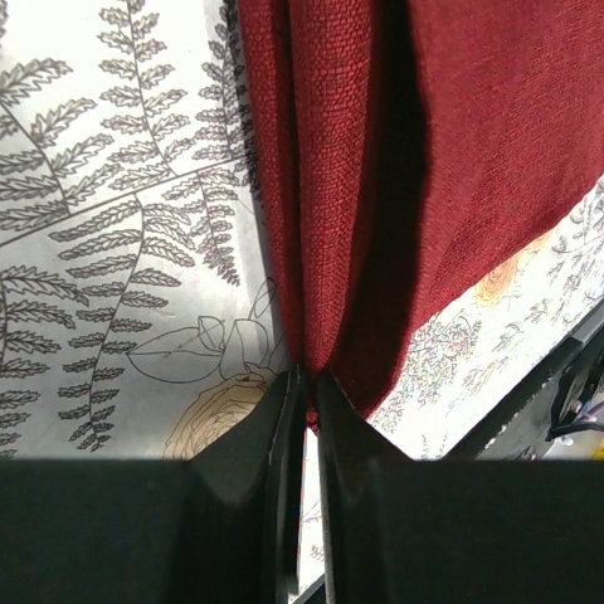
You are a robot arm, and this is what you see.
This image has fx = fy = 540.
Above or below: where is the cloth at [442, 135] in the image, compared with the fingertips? In the image, the cloth at [442, 135] is above the fingertips.
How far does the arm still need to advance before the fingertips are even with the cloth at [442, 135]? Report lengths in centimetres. 4.5 cm.
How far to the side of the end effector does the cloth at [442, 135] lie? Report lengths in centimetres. That's 3.6 cm to the right.
